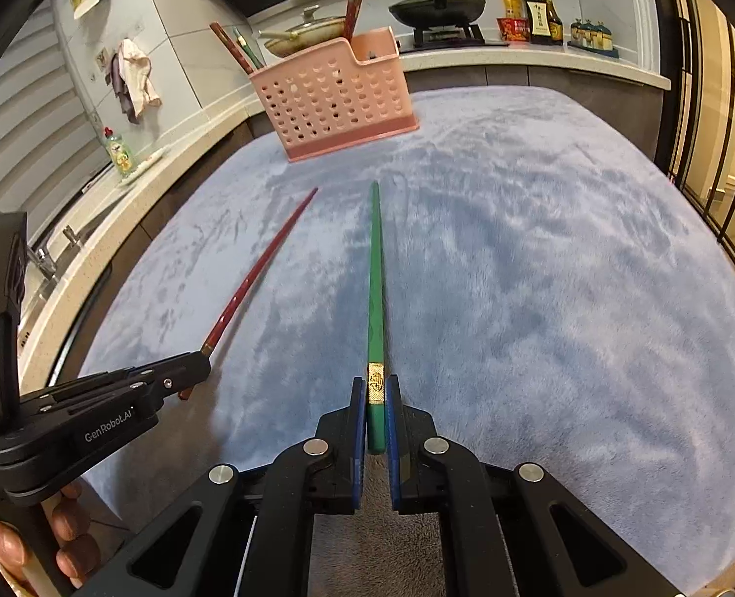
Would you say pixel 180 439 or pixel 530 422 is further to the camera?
pixel 180 439

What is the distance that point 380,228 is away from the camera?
0.713 feet

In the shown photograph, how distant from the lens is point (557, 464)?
94 millimetres

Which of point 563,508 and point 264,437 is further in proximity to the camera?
point 264,437

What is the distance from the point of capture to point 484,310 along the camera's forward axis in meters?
0.154

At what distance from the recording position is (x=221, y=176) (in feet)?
1.575

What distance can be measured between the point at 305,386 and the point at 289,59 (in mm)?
355

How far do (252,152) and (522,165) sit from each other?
48.7 cm

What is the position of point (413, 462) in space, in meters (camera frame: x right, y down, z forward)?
(0.012, 0.042, 0.070)

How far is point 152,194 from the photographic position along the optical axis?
45.0 centimetres

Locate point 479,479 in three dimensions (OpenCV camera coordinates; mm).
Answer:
(25, 41, 58)

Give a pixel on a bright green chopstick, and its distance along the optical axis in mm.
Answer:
(375,286), 167 mm

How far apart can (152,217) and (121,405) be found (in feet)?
1.760

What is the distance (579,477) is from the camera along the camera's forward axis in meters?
0.086

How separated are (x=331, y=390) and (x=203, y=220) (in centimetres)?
33.3

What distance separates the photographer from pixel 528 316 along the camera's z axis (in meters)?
0.142

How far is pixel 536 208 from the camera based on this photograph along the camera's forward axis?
191mm

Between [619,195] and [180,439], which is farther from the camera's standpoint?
[619,195]
